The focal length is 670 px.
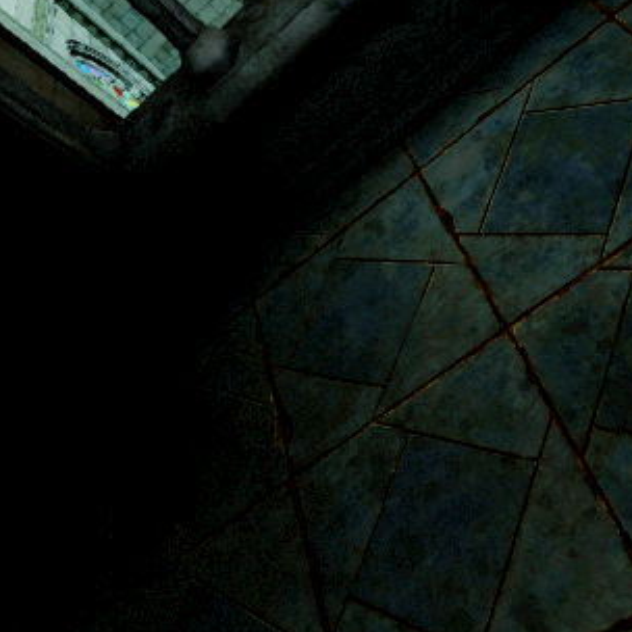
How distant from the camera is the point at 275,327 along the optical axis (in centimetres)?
420

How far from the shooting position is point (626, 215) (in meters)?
2.88

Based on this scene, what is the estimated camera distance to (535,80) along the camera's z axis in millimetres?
3694

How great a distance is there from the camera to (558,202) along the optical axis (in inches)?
125

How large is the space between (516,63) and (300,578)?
3.11 metres

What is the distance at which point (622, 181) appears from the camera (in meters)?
2.98

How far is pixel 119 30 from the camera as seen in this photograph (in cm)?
1466

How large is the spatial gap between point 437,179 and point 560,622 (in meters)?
2.48

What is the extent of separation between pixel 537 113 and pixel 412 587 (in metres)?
2.55

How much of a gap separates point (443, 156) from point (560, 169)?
0.82 m

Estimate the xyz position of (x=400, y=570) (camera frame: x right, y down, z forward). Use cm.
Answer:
(38, 111, 283)

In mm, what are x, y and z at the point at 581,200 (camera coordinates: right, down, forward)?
(1299, -563, 3091)

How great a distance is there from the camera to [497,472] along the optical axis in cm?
273

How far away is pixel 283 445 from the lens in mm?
3674

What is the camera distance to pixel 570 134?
3332mm

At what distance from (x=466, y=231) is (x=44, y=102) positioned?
2.47 m

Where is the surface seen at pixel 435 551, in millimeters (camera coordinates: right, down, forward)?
(520, 1010, 2762)
